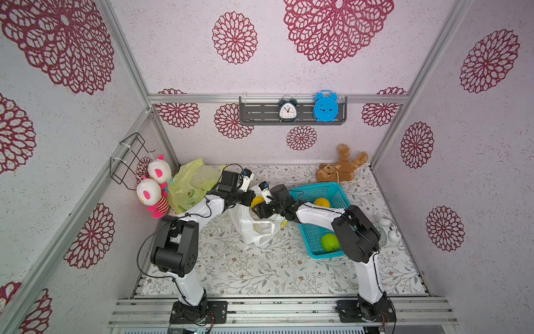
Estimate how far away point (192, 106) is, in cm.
99.2
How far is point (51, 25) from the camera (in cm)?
53.9
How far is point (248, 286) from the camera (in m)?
0.816
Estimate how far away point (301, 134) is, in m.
1.131
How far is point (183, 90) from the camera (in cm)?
93.3
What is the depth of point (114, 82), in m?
0.765
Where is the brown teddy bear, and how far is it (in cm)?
(343, 170), 111.0 cm
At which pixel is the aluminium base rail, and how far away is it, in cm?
(426, 311), 77.2 cm
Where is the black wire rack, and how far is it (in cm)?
(123, 166), 76.5 cm
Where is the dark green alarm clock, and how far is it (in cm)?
(288, 110), 91.9 cm
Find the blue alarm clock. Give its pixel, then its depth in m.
(326, 104), 0.917 m
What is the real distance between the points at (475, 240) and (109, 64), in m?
1.395
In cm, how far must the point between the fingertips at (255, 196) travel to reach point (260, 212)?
9.5
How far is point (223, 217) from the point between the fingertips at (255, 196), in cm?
20.3
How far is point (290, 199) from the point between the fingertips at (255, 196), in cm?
21.1
